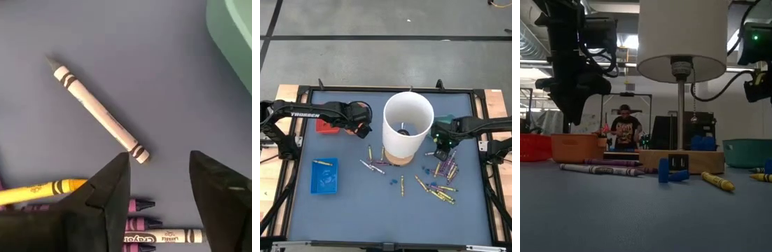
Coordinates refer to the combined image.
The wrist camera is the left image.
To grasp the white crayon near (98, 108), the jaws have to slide left.
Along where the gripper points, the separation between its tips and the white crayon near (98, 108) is 1.6in.
